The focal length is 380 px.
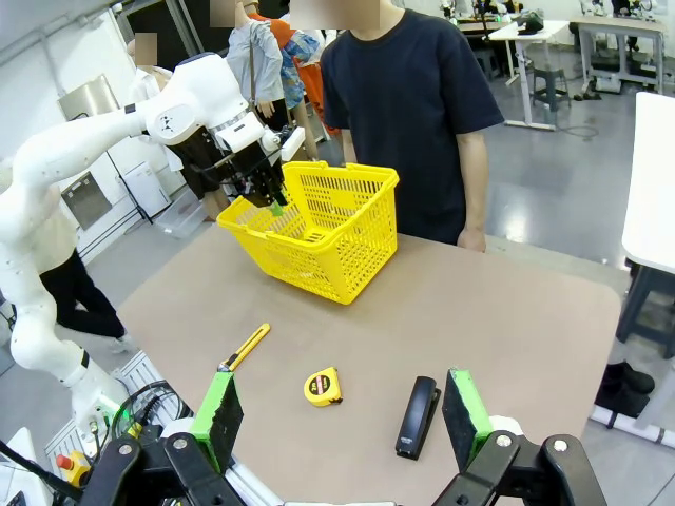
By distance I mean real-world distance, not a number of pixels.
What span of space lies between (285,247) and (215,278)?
386 mm

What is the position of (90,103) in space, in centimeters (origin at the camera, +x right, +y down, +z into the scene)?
(-263.8, -168.6, 322.6)

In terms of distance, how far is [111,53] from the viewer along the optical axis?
3225 millimetres

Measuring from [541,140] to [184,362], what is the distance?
10.318 ft

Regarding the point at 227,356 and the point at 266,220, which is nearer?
the point at 227,356

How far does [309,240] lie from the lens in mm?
980

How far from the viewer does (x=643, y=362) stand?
1196 mm

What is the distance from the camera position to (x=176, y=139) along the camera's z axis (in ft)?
1.980

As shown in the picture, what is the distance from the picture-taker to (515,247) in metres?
2.033

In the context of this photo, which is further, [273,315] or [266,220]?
[266,220]

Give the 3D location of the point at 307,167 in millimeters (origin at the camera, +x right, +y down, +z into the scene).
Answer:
(-74, -228, 899)

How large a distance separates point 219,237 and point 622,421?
5.195ft

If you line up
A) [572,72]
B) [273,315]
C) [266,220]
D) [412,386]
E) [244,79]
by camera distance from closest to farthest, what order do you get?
[412,386], [273,315], [266,220], [244,79], [572,72]

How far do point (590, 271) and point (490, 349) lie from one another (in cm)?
156.4

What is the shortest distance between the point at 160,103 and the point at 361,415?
2.027ft

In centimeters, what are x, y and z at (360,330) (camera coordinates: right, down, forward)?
(4.1, 12.8, 70.7)

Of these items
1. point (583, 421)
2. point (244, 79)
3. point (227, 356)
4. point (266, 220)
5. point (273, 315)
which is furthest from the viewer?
point (244, 79)

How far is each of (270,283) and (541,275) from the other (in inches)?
23.70

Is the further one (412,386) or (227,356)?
(227,356)

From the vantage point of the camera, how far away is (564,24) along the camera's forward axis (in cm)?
273.0

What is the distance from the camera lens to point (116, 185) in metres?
3.682

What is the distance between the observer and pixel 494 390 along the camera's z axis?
0.528m

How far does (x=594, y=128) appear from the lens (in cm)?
274.4
